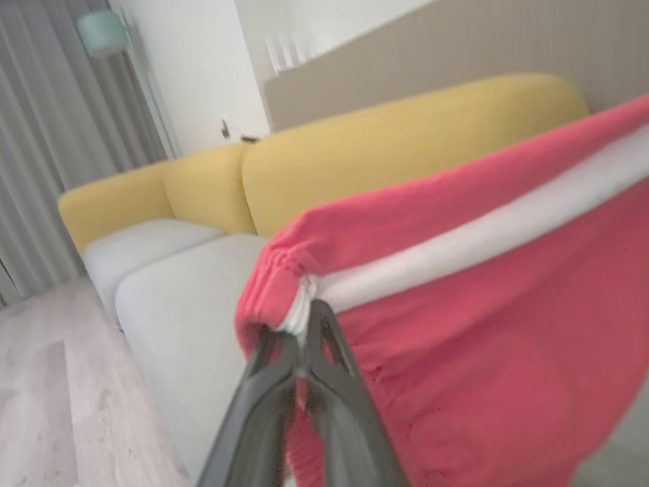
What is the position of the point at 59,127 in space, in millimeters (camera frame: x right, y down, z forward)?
(-1981, -874, 2957)

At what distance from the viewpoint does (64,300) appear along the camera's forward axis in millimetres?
2537

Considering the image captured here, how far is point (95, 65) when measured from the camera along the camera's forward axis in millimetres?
3073

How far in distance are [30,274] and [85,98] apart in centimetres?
140.9

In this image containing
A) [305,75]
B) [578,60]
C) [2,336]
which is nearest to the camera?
[578,60]

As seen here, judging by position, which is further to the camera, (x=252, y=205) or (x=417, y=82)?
(x=252, y=205)

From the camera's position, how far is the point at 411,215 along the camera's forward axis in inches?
4.76

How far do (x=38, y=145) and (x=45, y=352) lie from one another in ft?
5.938

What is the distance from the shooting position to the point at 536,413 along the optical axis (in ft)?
0.489

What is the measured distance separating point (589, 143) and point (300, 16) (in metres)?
1.953

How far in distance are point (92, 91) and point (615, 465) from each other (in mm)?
3662

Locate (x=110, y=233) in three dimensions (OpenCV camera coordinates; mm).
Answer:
(-1384, -64, 2548)

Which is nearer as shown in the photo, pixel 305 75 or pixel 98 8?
pixel 305 75

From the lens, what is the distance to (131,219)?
2557 mm

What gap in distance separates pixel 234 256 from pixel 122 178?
1702 millimetres

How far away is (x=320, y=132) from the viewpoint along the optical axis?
1179 mm

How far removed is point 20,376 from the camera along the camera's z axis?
5.287ft

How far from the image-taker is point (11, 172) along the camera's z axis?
9.168 feet

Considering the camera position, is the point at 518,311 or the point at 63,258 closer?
the point at 518,311

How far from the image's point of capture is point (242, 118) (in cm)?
204.8

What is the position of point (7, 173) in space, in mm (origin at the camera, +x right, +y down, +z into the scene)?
(-2278, -510, 2778)

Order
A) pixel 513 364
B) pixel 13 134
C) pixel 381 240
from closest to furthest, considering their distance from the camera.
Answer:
pixel 381 240 → pixel 513 364 → pixel 13 134

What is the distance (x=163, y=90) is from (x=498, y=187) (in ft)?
10.260
